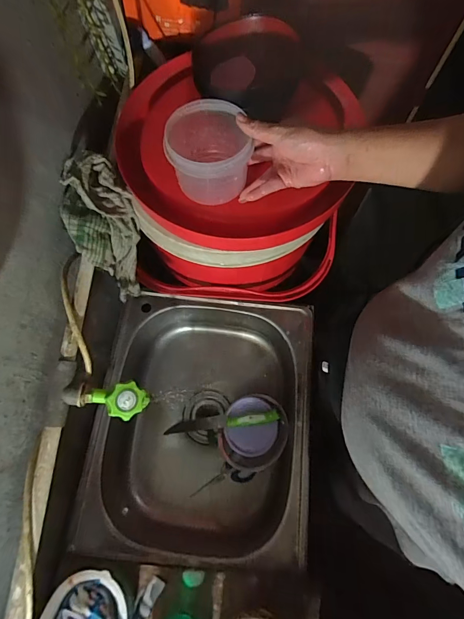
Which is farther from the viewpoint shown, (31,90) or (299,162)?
(31,90)

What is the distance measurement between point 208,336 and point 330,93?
571 millimetres

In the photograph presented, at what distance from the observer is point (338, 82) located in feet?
1.882

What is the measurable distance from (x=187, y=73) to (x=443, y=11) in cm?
44.2

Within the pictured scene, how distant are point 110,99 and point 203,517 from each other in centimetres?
84.5

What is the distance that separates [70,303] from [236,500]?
54.1 cm

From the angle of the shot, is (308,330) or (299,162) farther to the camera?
(308,330)

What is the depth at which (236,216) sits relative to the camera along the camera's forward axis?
0.507m

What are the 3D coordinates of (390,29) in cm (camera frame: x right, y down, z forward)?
(27.3, -49.0, 55.7)

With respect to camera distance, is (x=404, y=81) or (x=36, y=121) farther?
(x=404, y=81)

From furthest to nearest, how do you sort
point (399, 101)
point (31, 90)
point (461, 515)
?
point (399, 101) → point (31, 90) → point (461, 515)

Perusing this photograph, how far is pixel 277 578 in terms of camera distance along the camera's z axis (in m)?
0.629

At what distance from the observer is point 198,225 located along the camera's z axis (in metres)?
0.512

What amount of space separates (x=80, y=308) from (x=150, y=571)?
432 mm

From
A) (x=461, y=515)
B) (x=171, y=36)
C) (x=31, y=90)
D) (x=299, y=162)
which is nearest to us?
(x=461, y=515)

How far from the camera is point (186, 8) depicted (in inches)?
23.10

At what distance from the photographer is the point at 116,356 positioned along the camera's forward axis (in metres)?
0.737

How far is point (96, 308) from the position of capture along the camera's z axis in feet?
2.462

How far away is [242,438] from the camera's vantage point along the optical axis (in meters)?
0.794

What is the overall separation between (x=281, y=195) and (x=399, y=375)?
286mm

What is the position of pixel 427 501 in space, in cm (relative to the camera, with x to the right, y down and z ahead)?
(14.1, 13.5, 27.6)

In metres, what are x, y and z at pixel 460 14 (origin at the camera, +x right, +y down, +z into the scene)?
(0.384, -0.501, 0.540)

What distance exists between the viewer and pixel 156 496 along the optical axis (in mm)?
776
